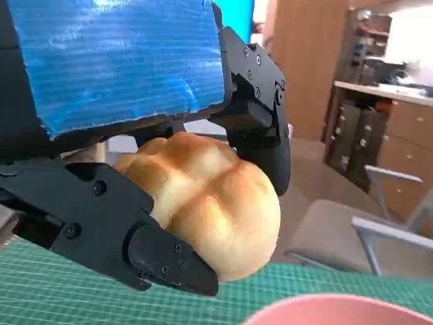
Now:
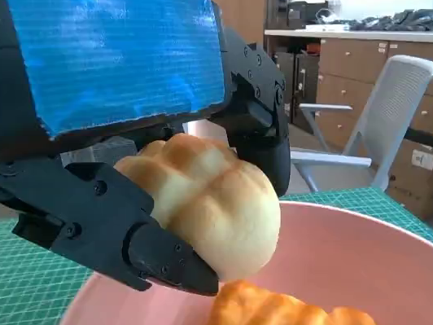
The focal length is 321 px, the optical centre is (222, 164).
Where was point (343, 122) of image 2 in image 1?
[406, 188]
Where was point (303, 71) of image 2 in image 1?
[368, 128]
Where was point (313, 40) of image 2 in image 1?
[384, 99]
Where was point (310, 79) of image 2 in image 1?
[375, 138]
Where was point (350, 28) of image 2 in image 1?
[426, 94]
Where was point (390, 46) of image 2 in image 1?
out of view
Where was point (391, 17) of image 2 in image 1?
out of view
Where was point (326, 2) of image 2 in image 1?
[404, 65]
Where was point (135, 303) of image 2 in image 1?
out of view
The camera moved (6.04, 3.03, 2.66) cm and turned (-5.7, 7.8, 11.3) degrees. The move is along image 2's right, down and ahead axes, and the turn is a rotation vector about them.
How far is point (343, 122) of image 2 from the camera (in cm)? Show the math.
Match in image 1: (406, 188)
Lens distortion: small
Corrected for the turn = (406, 188) rotated by (5.7, -7.8, -11.3) degrees = (350, 126)
Disparity in x = 350 - 343 = 7 px, too small to triangulate
Depth: about 239.7 cm
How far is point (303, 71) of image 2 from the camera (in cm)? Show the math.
Match in image 1: (368, 128)
Lens distortion: small
Corrected for the turn = (368, 128) rotated by (5.7, -7.8, -11.3) degrees = (308, 75)
Disparity in x = 308 - 303 = 5 px, too small to triangulate
Depth: about 291.6 cm
